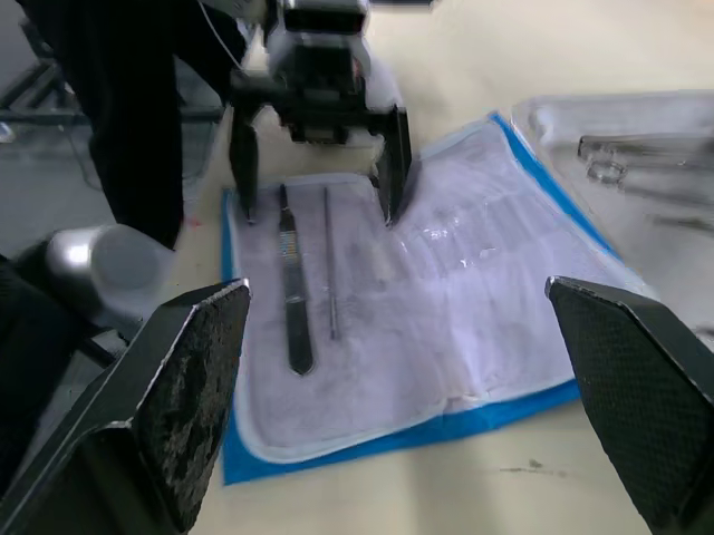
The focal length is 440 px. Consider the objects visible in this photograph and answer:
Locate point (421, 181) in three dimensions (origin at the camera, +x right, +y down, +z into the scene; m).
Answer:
(0.040, -0.050, 0.269)

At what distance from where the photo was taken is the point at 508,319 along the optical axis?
0.202 m

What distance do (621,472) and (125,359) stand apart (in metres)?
0.082

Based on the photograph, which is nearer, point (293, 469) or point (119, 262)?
point (293, 469)

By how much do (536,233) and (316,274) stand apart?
0.117 meters

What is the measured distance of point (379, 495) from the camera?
0.519ft

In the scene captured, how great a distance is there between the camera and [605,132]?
0.313 meters

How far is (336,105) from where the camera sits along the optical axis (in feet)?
0.815

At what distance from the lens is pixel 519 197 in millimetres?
248

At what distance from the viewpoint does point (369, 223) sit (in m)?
0.249

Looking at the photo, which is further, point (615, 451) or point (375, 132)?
point (375, 132)

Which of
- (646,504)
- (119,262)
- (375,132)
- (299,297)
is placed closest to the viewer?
(646,504)

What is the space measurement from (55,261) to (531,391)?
37.6 cm

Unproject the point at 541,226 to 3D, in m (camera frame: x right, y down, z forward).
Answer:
(0.098, -0.019, 0.231)

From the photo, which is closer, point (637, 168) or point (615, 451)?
point (615, 451)

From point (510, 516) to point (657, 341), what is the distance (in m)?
0.119

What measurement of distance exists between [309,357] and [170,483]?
0.428 feet

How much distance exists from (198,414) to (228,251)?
0.175 meters

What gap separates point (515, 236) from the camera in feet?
0.759

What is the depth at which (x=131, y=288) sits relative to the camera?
1.279 ft

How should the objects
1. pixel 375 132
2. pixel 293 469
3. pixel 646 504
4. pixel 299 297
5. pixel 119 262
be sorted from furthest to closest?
1. pixel 119 262
2. pixel 375 132
3. pixel 299 297
4. pixel 293 469
5. pixel 646 504

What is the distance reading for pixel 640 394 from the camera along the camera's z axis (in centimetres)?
6.8

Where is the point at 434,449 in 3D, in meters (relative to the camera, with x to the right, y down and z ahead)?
(0.030, 0.072, 0.169)
